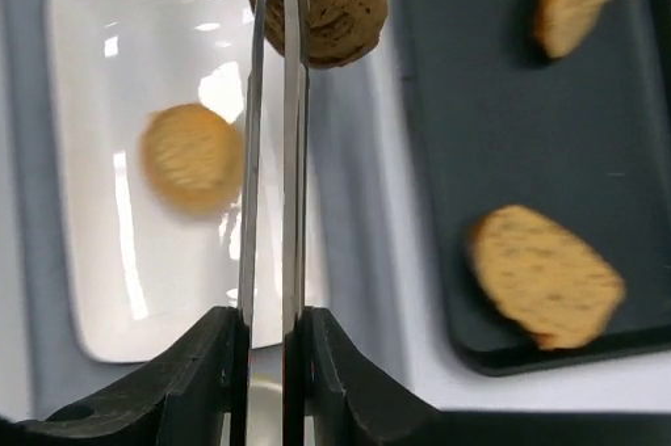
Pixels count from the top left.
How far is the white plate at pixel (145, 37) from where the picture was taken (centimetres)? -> ~33.1 cm
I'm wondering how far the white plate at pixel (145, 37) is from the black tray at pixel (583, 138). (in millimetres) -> ~337 mm
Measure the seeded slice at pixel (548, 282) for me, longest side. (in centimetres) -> ~11.7 cm
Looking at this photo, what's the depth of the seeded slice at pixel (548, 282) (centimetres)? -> ~36.0 cm
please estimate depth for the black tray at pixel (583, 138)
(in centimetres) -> ~40.3 cm
